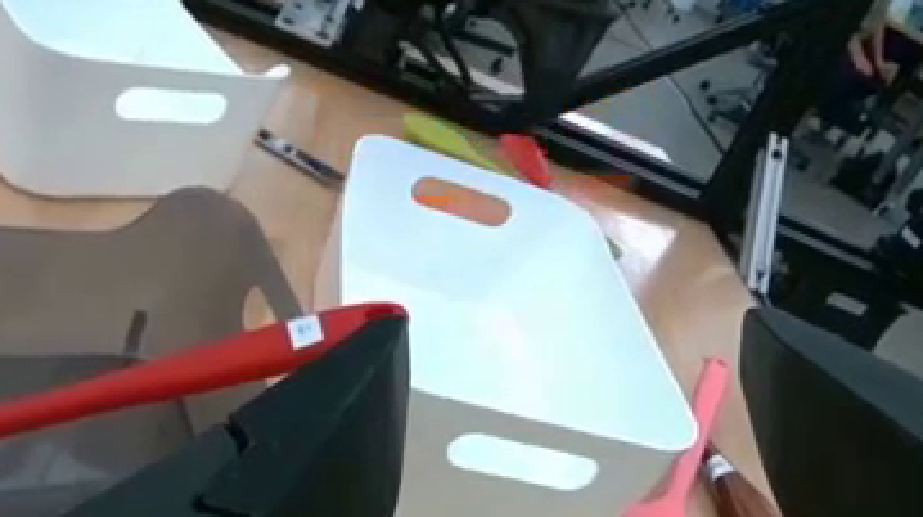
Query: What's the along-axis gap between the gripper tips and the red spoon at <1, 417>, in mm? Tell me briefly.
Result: It's 103 mm.
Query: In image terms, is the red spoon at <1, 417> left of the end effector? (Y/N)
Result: Y
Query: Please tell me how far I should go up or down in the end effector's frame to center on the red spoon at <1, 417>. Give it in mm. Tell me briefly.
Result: Move 85 mm down.
